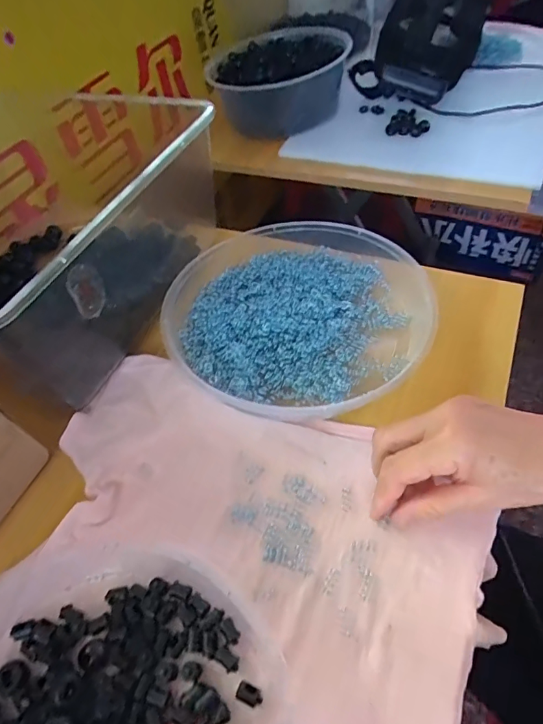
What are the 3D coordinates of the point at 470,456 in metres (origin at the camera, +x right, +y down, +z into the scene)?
(0.115, 0.055, 0.263)

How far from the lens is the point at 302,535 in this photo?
0.309 m

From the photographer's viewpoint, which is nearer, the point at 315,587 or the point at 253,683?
the point at 253,683

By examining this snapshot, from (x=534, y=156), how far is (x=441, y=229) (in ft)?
1.049

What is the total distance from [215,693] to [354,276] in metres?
0.349

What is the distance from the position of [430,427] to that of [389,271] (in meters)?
0.210

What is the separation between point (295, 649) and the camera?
27.1 centimetres

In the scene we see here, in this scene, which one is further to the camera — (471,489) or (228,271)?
(228,271)

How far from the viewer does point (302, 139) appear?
0.779 meters

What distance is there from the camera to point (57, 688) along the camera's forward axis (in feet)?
0.833

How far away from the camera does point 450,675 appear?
0.260m

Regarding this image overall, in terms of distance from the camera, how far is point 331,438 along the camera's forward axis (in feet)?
1.160

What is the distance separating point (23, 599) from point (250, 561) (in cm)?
15.3

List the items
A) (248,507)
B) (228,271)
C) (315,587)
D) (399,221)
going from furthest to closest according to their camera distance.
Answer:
1. (399,221)
2. (228,271)
3. (248,507)
4. (315,587)

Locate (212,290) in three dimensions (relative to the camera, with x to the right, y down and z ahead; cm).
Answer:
(-5.8, -7.1, 45.1)

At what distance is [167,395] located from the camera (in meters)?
0.385

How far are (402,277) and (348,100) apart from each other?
0.448m

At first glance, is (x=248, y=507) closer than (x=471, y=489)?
No

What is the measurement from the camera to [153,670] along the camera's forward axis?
266 mm

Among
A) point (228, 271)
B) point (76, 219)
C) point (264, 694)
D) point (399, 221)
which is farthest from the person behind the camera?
point (399, 221)

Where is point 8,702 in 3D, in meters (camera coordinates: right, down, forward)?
(-0.154, 0.199, 0.266)

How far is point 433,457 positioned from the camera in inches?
10.66

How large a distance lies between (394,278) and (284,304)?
11.6 cm
